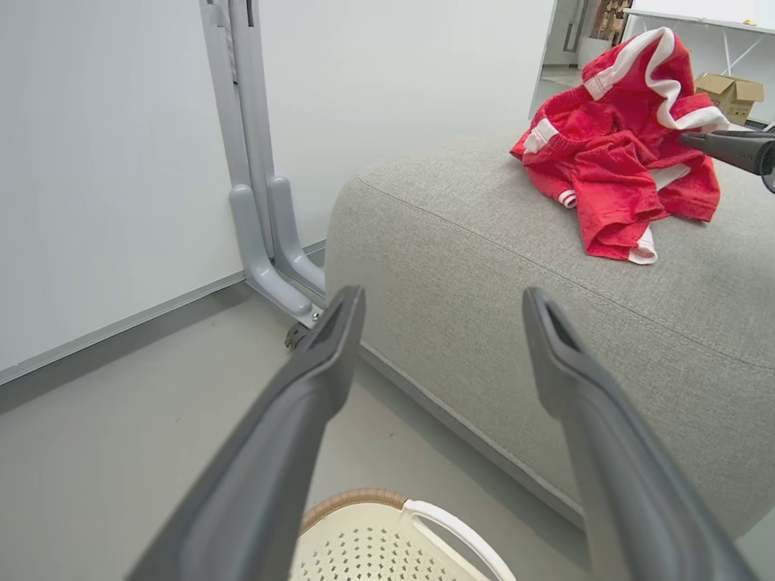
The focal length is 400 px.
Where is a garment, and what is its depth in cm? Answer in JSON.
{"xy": [598, 150], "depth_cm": 36.8}
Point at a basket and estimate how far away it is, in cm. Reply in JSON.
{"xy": [365, 535], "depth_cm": 35.6}
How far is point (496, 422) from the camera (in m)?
0.42
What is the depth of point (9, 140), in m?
0.40
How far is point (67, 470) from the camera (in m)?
0.47
